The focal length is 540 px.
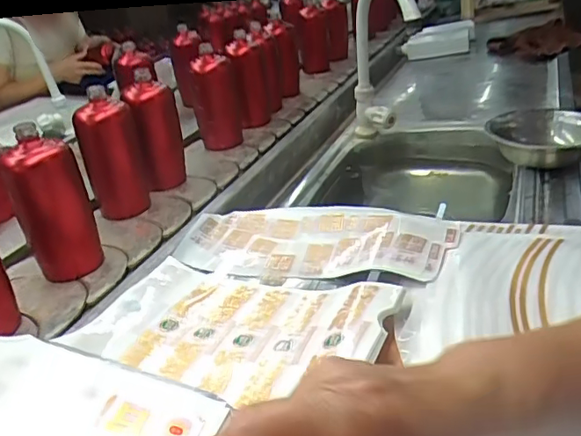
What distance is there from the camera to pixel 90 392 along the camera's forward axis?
1.429 feet

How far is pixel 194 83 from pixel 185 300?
1.848ft

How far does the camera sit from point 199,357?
0.539m

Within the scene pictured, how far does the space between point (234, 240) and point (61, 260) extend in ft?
0.722

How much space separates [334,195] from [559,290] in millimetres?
496

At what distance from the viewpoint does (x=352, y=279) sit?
1.949ft

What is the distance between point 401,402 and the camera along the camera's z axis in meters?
0.186

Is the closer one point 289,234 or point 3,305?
point 3,305

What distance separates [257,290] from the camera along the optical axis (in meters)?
0.620

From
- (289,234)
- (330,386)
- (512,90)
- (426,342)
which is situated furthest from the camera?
(512,90)

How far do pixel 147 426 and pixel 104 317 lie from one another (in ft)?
0.701

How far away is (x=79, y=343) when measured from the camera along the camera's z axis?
0.560m

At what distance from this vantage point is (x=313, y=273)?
2.098 feet

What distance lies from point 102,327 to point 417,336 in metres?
0.322

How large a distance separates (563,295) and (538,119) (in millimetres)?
404

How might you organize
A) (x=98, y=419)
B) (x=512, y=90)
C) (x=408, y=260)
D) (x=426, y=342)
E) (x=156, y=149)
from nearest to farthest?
(x=98, y=419), (x=426, y=342), (x=408, y=260), (x=156, y=149), (x=512, y=90)

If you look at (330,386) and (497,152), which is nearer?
(330,386)

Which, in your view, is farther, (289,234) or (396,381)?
(289,234)

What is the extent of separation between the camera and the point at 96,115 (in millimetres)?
780

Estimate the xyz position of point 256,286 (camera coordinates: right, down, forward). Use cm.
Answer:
(-4.0, 8.0, 63.3)

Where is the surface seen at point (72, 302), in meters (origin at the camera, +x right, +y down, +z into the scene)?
(-0.249, 0.097, 0.619)

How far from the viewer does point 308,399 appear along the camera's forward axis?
183mm

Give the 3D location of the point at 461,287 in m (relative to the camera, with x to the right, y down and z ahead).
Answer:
(0.169, 0.069, 0.538)
